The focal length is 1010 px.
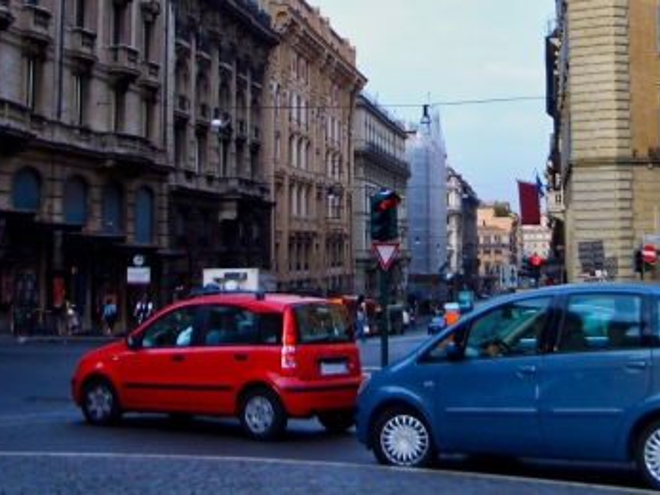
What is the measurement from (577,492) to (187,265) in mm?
42328

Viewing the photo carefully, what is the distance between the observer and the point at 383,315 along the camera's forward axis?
46.5 feet

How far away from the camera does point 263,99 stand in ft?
192

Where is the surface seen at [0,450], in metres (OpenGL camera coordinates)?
(-3.28, -2.03, -10.40)

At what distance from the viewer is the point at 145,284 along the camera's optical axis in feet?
145

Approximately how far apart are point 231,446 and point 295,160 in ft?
179

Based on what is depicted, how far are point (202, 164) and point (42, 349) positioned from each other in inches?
970

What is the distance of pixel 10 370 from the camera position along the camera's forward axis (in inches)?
785

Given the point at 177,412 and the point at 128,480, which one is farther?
the point at 177,412

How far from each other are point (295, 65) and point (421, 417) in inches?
2282

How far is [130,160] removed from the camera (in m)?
40.8

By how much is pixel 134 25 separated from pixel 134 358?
32911 millimetres

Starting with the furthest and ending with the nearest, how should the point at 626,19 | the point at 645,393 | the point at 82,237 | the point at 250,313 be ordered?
the point at 82,237 > the point at 626,19 > the point at 250,313 > the point at 645,393

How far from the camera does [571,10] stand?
100 feet

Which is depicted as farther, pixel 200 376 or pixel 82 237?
pixel 82 237

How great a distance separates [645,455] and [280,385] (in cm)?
443

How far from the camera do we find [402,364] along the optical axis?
9164mm

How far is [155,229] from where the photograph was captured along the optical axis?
4563 cm

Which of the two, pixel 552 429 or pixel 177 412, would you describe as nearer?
pixel 552 429

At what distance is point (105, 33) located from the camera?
41.2 metres

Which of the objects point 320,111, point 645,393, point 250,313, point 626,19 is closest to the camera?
point 645,393

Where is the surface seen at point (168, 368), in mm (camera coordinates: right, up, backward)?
(-1860, -1396, -11872)

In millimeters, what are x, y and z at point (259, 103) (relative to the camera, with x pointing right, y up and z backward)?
(-3967, 8147, -57924)
